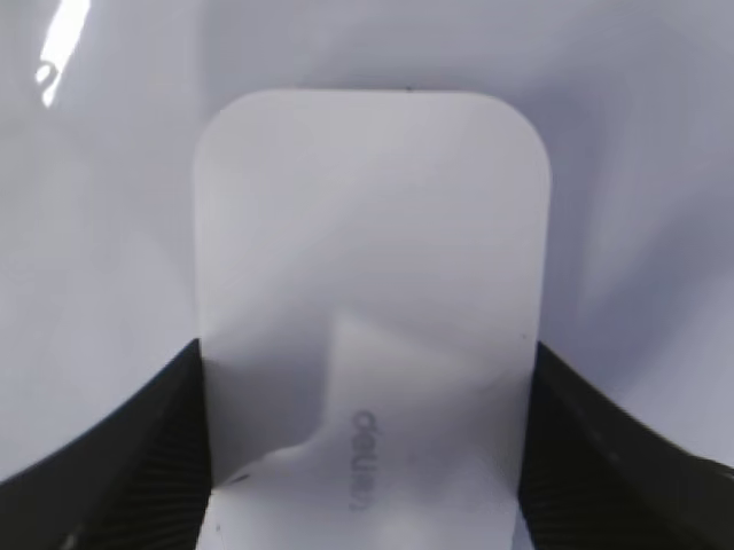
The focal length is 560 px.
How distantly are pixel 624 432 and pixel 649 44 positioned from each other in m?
0.072

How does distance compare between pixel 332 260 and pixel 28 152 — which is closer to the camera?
pixel 332 260

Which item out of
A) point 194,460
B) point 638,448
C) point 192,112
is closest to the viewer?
point 638,448

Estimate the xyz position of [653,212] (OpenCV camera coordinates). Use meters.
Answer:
(0.059, -0.009, 0.118)

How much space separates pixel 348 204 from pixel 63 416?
110mm

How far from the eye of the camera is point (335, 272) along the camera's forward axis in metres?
0.100

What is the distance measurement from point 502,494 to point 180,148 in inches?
3.86

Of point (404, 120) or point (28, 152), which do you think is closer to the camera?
point (404, 120)

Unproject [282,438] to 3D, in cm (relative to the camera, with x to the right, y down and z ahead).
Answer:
(-1.7, 3.5, 10.7)

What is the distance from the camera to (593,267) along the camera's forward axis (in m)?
0.123

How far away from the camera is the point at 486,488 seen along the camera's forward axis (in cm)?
10.8

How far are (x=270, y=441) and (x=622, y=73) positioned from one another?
0.320 feet

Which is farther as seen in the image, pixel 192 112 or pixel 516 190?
pixel 192 112

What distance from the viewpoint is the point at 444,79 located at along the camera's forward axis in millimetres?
114

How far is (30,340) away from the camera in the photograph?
145mm

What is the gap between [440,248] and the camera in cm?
9.9

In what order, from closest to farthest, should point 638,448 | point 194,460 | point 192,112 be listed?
point 638,448
point 194,460
point 192,112

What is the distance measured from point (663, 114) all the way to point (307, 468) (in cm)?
9.8

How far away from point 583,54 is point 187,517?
110mm

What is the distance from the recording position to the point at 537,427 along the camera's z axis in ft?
0.329

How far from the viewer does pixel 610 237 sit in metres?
0.121

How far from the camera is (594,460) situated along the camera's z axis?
8.0 centimetres

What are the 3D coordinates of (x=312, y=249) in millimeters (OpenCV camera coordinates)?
(-10, -1, 100)
